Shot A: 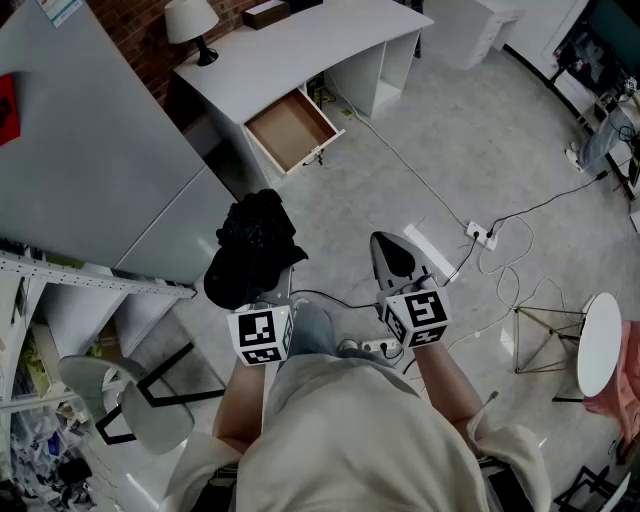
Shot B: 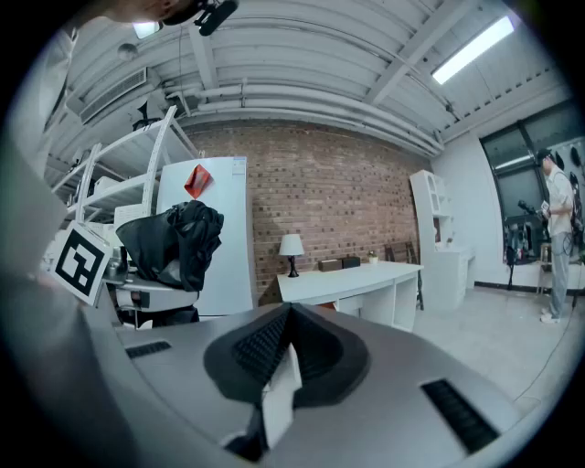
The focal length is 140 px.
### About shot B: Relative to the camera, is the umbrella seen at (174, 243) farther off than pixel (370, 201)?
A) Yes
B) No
B

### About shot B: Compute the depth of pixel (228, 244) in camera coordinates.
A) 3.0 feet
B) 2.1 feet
B

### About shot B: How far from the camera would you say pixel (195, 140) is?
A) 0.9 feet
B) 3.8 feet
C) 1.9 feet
B

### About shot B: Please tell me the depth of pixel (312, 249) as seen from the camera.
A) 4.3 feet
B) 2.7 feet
A

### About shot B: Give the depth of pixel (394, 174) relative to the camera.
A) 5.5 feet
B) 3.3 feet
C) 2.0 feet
A

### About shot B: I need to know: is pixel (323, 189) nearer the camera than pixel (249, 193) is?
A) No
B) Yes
A

